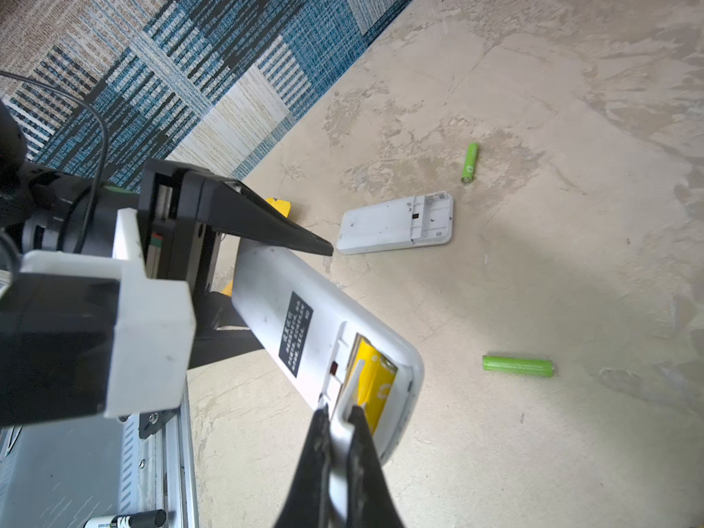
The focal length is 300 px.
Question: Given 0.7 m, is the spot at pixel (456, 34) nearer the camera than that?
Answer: yes

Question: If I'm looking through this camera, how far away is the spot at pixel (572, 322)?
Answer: 0.22 m

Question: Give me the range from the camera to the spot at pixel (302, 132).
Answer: 0.55 m

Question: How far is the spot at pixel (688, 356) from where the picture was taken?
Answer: 0.19 m

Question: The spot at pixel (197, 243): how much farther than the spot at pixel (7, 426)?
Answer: 0.08 m

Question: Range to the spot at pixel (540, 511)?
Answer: 0.19 m

